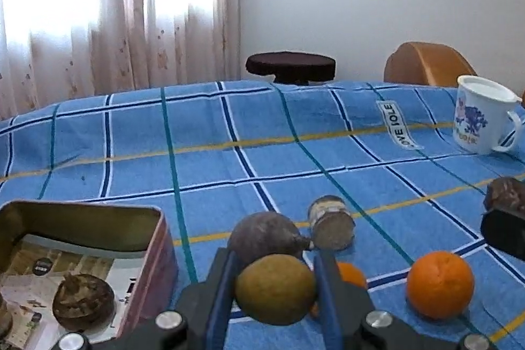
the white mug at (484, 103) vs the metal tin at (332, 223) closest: the metal tin
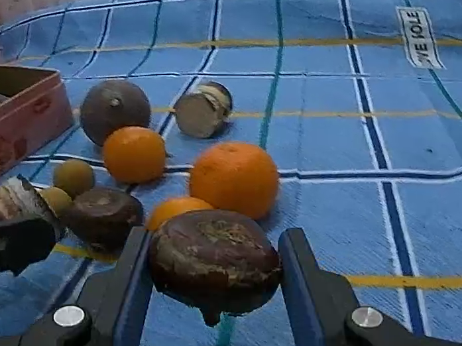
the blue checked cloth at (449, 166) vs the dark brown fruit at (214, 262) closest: the dark brown fruit
